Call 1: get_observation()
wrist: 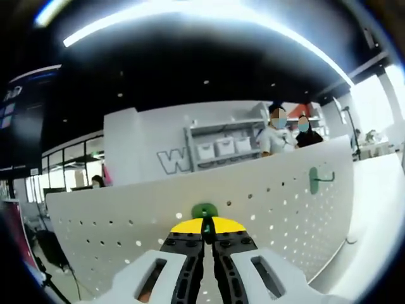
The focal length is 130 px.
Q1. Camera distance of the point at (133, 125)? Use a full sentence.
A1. The distance from the camera to the point at (133, 125) is 2.36 metres.

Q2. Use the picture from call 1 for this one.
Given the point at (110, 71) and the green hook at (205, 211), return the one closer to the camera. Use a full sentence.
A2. Of the green hook at (205, 211) and the point at (110, 71), the one nearer the lens is the green hook at (205, 211).

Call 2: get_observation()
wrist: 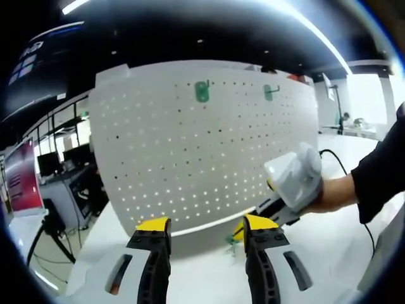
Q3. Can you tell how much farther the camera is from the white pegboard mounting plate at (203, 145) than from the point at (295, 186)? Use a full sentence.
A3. The camera's distance to the white pegboard mounting plate at (203, 145) is greater than its distance to the point at (295, 186) by 0.15 metres.

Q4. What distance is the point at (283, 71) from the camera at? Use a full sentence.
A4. The point at (283, 71) lies at roughly 2.88 metres from the camera.

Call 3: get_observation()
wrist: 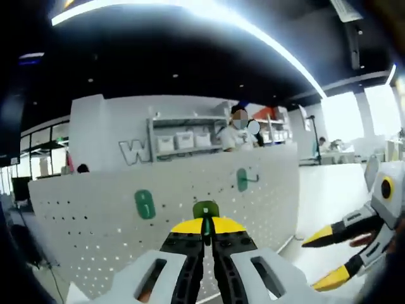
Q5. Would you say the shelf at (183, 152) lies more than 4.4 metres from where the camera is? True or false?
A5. false

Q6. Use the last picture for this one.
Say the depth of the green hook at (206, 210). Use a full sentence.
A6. The z-distance from the camera to the green hook at (206, 210) is 0.12 metres.

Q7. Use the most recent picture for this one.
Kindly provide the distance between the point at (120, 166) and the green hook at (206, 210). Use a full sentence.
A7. Measured in 3D, the distance from the point at (120, 166) to the green hook at (206, 210) is 2.58 metres.

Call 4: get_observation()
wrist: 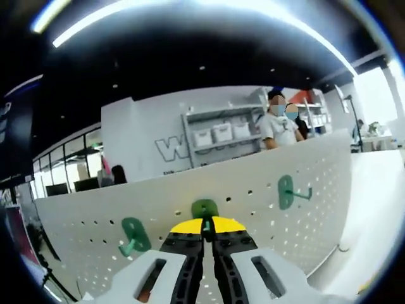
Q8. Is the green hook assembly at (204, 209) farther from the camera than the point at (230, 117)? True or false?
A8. false

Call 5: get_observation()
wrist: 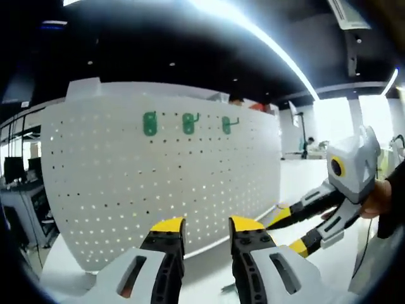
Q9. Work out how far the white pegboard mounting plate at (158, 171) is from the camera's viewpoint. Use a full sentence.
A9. The image puts the white pegboard mounting plate at (158, 171) at a depth of 0.23 metres.

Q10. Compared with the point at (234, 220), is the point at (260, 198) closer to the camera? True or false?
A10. false

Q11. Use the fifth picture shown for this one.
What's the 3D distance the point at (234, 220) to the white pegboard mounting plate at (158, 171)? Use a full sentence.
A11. The actual distance between the point at (234, 220) and the white pegboard mounting plate at (158, 171) is close to 0.18 metres.

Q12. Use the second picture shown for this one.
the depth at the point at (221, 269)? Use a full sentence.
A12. The distance from the camera to the point at (221, 269) is 0.18 metres.

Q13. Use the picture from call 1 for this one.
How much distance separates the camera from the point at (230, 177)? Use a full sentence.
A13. The distance between the lens and the point at (230, 177) is 0.13 metres.

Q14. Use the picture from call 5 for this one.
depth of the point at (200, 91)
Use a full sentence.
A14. In camera coordinates, the point at (200, 91) has a depth of 3.01 metres.

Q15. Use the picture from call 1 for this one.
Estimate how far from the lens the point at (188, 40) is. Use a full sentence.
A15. The point at (188, 40) lies at roughly 1.36 metres from the camera.

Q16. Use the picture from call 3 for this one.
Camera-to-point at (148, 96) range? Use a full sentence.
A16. Along the camera's viewing axis, the point at (148, 96) is 2.43 metres out.

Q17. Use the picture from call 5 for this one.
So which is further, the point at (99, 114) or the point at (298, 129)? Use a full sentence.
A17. Out of the point at (99, 114) and the point at (298, 129), the one further from the camera is the point at (298, 129).

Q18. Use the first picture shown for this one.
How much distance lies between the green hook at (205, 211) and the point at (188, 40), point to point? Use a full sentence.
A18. The estimated distance from the point at (188, 40) to the green hook at (205, 211) is 2.07 metres.

